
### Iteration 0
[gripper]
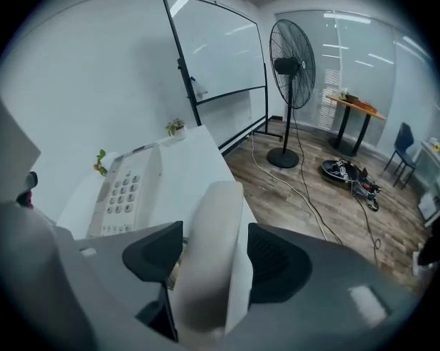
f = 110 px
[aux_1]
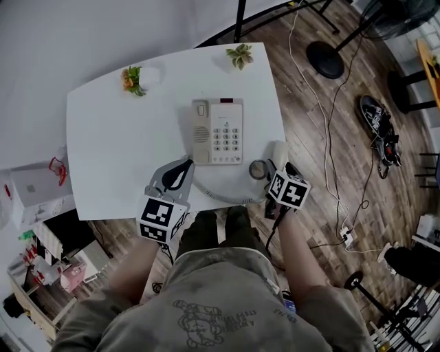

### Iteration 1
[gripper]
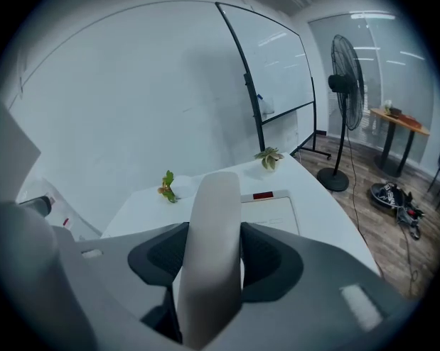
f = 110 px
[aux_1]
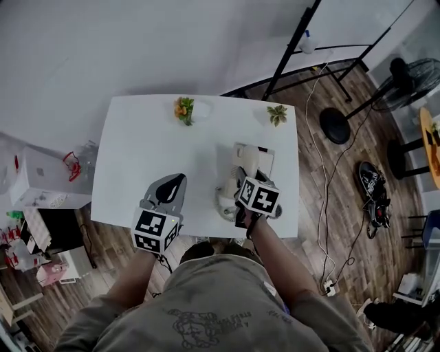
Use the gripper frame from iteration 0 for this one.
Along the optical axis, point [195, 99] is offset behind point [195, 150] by 12.4 in.
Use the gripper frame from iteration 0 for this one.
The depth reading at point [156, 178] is 8.2 in.
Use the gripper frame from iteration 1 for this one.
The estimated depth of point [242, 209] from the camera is 7.9 in.
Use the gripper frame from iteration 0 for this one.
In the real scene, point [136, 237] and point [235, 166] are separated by 51.4 in, point to point.
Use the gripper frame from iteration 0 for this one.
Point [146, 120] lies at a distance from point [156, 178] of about 30.8 in.
